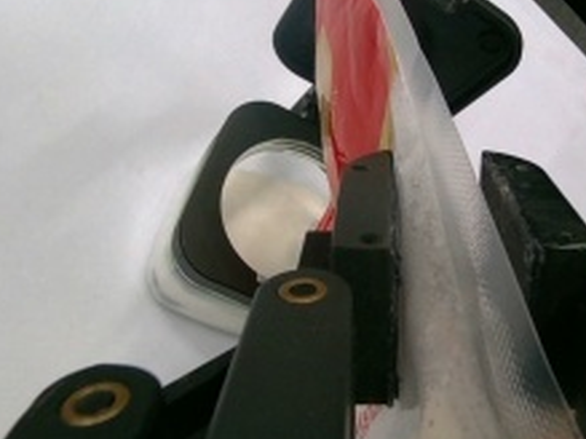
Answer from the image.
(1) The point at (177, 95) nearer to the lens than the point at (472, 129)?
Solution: Yes
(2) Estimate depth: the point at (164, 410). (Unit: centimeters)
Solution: 6.6
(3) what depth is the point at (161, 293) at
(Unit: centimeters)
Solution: 27.1
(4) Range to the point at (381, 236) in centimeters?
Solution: 8.2
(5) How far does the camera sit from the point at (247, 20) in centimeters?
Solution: 32.7
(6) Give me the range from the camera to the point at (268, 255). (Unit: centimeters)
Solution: 29.7
